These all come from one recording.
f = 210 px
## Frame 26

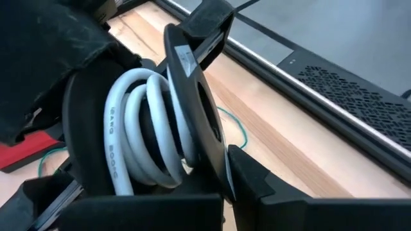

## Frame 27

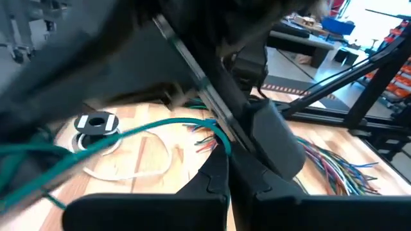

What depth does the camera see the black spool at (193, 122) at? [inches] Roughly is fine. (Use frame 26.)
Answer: 3
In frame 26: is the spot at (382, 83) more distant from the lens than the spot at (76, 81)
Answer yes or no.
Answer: Yes.
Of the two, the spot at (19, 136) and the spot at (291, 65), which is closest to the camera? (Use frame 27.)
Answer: spot at (19, 136)
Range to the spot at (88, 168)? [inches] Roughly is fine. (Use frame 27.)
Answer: 12
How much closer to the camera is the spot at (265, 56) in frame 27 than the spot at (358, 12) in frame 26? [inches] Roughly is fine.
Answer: 45
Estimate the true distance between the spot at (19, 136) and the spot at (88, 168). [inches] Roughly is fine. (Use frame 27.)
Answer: 10
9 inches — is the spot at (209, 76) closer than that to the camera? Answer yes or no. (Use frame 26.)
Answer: No.
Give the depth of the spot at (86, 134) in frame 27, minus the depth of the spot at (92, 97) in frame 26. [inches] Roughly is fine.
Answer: 10
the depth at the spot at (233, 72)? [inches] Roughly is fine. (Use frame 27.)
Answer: 19
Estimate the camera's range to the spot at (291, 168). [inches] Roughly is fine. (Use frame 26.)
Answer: 10
